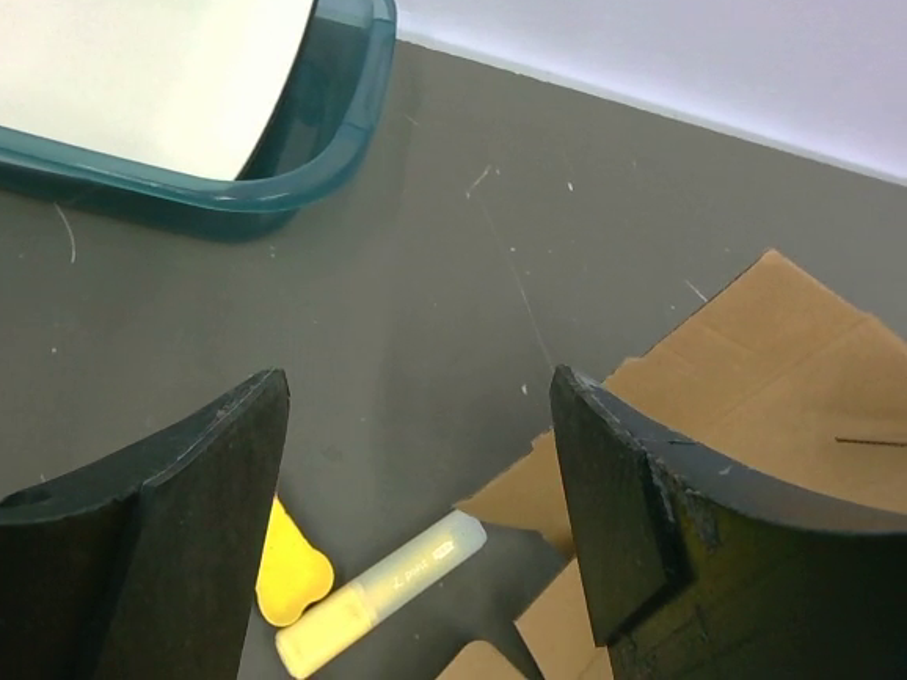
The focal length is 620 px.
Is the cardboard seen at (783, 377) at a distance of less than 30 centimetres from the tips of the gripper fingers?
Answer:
Yes
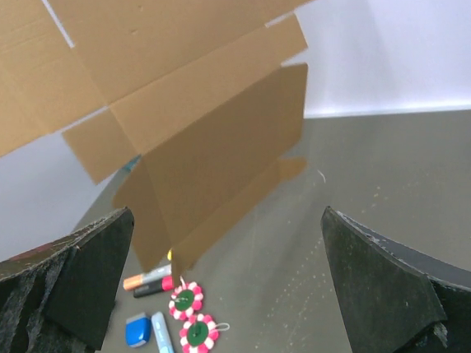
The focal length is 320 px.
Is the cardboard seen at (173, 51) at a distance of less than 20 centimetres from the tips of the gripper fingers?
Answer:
No
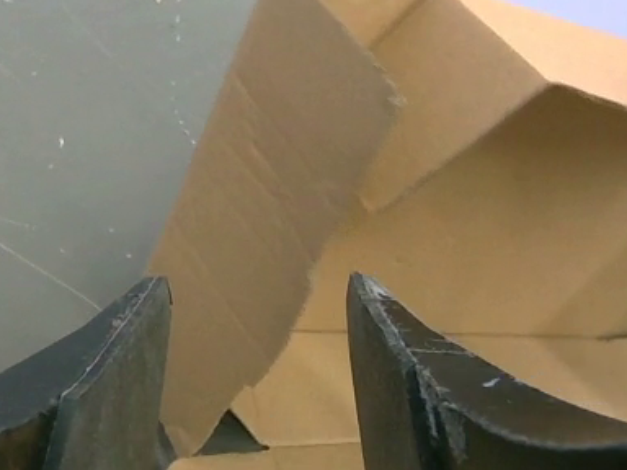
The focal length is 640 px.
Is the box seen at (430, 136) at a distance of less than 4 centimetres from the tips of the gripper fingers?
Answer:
No
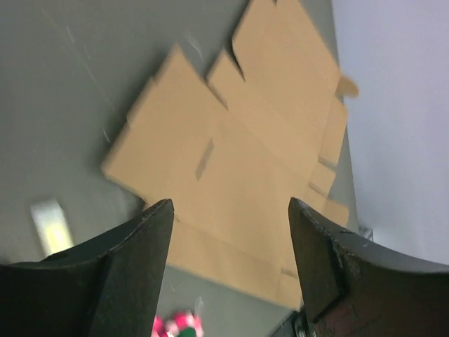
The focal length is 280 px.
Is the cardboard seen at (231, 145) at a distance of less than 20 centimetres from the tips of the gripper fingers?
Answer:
No
